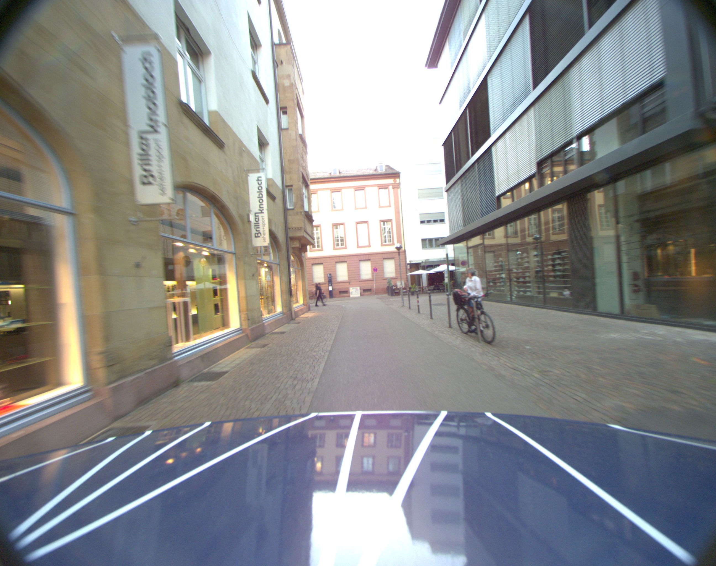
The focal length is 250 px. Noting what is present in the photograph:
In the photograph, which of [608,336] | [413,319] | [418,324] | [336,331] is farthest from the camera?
[413,319]

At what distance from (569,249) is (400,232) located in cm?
2123

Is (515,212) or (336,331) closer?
(336,331)

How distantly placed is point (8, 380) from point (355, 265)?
2659cm

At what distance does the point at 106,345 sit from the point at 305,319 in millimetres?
9329

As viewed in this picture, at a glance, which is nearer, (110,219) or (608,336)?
(110,219)

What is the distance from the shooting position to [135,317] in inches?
138

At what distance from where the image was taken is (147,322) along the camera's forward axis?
12.1 ft

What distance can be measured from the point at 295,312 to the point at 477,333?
29.6 ft

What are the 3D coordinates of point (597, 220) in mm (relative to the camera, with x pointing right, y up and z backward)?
(6908, 1909, -7308)

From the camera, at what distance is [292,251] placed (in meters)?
12.3

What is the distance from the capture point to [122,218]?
3429 millimetres

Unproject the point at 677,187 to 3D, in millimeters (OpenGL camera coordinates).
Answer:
(7304, 2264, -5781)

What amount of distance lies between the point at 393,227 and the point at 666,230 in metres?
20.1

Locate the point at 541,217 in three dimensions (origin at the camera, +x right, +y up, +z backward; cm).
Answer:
(673, 251, -929)

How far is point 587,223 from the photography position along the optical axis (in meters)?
7.40

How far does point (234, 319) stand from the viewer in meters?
6.82

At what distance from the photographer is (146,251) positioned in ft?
12.3

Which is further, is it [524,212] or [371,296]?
[371,296]

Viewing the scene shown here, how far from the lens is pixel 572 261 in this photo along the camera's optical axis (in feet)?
26.1

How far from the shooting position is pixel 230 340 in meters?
6.27

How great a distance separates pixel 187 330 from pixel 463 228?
1501 cm

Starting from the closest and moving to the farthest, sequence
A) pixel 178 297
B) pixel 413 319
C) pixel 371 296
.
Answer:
pixel 178 297 → pixel 413 319 → pixel 371 296
